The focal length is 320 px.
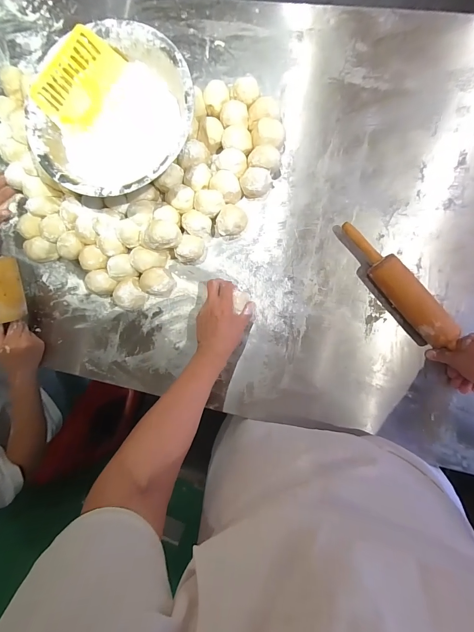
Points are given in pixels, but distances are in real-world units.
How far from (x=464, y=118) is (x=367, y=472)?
0.615 metres

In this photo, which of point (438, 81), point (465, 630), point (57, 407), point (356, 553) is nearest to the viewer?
point (465, 630)

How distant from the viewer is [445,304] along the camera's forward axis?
0.572 m

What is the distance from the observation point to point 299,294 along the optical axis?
0.594m

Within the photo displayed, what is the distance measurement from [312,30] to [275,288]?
50.1 centimetres

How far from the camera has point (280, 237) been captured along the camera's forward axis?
0.593 metres

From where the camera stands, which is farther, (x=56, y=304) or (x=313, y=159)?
(x=56, y=304)

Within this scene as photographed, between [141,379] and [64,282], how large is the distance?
0.850ft

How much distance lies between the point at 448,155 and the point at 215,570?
691mm

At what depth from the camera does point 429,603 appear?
7.82 inches

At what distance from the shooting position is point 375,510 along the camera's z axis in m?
0.286

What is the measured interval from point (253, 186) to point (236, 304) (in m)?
0.213

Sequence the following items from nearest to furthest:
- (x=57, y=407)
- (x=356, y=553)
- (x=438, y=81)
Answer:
1. (x=356, y=553)
2. (x=438, y=81)
3. (x=57, y=407)

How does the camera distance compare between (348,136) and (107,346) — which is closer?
(348,136)

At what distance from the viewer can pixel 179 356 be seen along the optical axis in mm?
625

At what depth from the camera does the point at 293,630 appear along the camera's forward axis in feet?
0.591

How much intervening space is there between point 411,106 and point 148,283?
58.5 cm

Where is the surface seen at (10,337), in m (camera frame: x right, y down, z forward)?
(-0.431, 0.037, 0.602)

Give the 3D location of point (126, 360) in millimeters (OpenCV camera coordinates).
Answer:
(-222, 86, 641)

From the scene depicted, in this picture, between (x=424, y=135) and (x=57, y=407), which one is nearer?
(x=424, y=135)

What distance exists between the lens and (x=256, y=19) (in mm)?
583

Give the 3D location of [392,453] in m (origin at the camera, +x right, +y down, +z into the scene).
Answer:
(0.206, 0.179, 0.439)

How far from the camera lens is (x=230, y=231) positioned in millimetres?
567
